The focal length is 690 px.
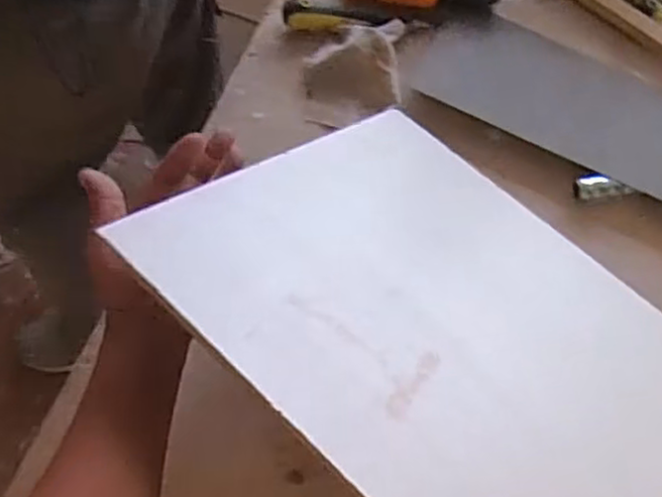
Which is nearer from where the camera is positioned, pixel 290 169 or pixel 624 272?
pixel 290 169

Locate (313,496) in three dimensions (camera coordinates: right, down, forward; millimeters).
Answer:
(-13, 202, 586)

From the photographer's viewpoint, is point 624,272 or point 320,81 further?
point 320,81

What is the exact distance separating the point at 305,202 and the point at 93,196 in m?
0.17

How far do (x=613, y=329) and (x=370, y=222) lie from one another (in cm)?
24.1

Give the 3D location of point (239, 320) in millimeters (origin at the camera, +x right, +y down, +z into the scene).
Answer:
(-62, 49, 483)

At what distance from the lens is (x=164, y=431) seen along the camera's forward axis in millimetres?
499

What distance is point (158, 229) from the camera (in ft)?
1.67

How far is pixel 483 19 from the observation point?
796 mm

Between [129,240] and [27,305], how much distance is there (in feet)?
3.54

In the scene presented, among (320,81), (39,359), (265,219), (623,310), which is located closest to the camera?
(265,219)

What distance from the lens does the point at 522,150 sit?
71.7cm

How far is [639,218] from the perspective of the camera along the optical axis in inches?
27.04

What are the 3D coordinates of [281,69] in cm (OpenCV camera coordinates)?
(-5.4, -19.9, 76.8)

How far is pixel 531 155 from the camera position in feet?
2.35

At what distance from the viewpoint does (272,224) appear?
56.3 centimetres

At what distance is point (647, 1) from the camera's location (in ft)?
2.56

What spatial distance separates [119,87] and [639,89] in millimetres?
624

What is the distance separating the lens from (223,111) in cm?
75.2

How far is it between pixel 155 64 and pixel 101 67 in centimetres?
10.5

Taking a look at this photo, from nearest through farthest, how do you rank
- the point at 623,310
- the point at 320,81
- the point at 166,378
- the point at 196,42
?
the point at 166,378 → the point at 623,310 → the point at 320,81 → the point at 196,42

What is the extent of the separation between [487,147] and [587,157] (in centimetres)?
12.2
